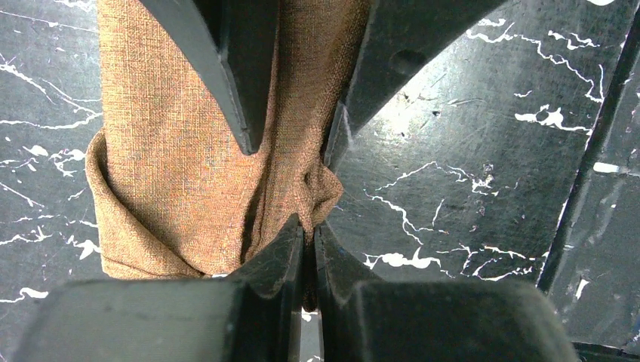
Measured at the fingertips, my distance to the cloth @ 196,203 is 3 inches.
